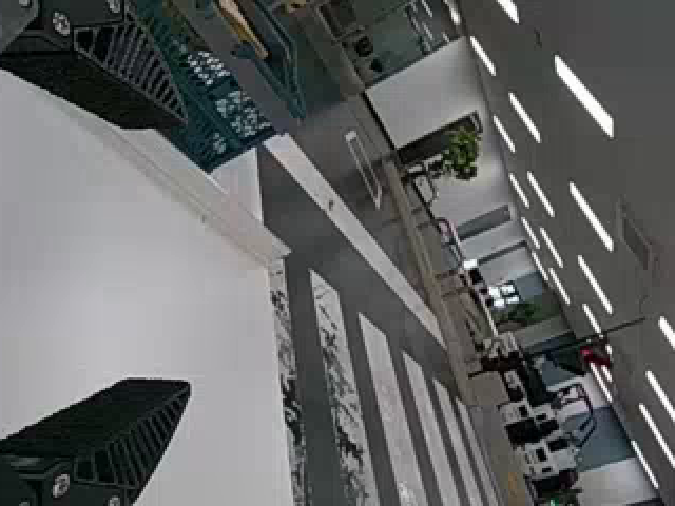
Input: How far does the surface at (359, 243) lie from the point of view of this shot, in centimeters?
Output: 445.2
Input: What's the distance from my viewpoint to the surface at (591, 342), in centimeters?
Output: 579.1
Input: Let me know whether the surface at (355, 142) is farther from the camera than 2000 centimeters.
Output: nope
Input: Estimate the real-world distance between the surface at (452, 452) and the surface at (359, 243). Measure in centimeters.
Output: 218.3
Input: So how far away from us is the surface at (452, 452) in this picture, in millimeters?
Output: 4317
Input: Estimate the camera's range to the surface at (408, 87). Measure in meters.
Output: 9.989
